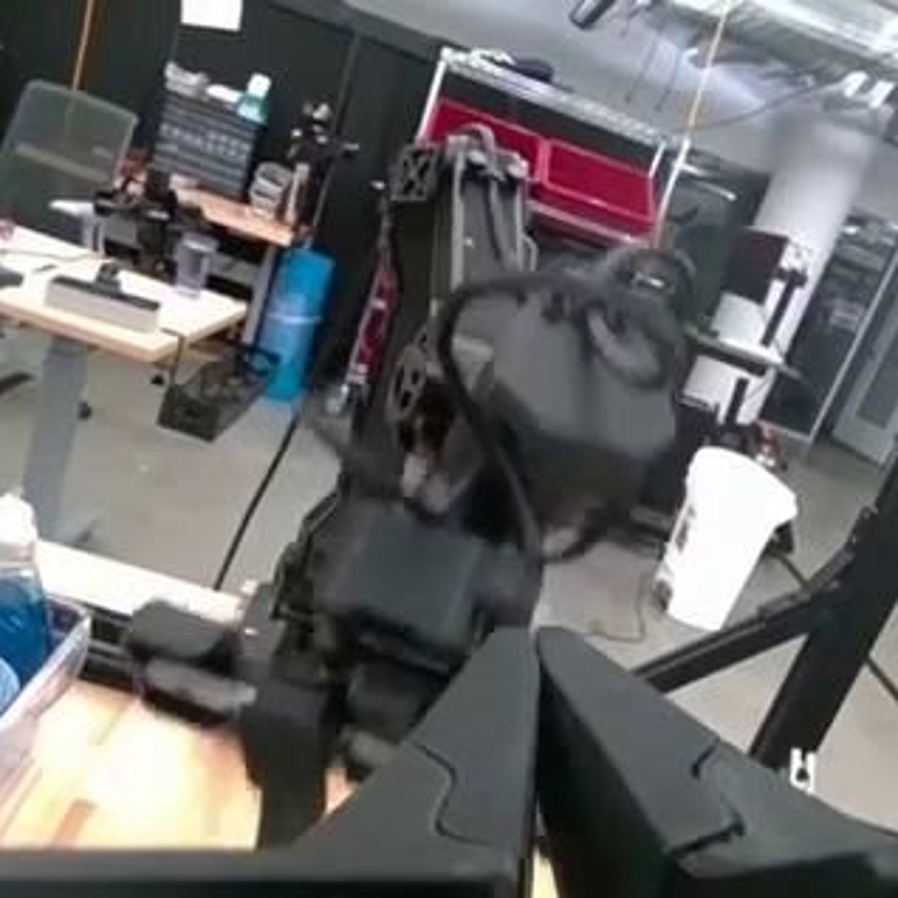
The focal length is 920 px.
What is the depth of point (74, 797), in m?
0.552
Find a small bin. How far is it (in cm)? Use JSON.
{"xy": [597, 187], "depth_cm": 399.7}
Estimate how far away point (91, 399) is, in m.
3.602
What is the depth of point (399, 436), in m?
0.357
